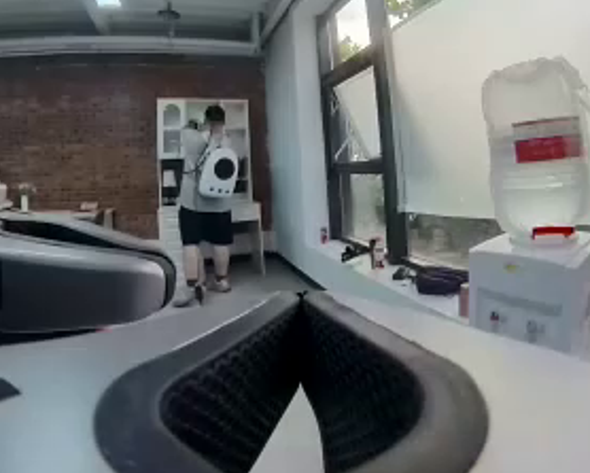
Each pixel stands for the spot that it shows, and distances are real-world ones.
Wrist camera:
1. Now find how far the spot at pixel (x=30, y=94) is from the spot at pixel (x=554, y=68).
Approximately 4.33 m.
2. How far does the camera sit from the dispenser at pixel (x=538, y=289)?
It's 0.69 m away.
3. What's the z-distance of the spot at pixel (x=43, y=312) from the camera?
0.11 m or so.
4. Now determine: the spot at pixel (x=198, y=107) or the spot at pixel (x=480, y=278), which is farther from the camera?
The spot at pixel (x=198, y=107).
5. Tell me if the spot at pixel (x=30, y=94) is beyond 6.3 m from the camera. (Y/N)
N
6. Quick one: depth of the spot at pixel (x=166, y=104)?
The camera is 3.07 m from the spot at pixel (x=166, y=104).
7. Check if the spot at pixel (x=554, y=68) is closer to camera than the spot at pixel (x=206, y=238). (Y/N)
Y
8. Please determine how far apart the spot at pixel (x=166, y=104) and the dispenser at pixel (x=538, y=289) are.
Around 3.43 m.
